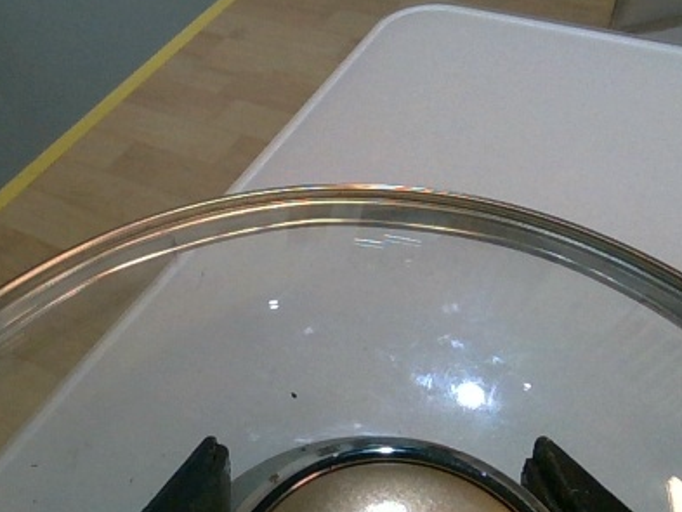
1. Is the point at (603, 363) further back in the scene than the point at (596, 136)? Return a boolean.
false
2. From the camera, how far is the point at (325, 236)? Roughly is fine.
Somewhere near 19 cm.
3. please estimate depth for the point at (467, 18)
Roughly is fine.
Estimated at 58 cm.
4. Depth estimate for the point at (373, 269), please. Roughly is fine.
It's about 19 cm away.
5. Depth estimate for the point at (545, 377), please. Roughly is fine.
18 cm.
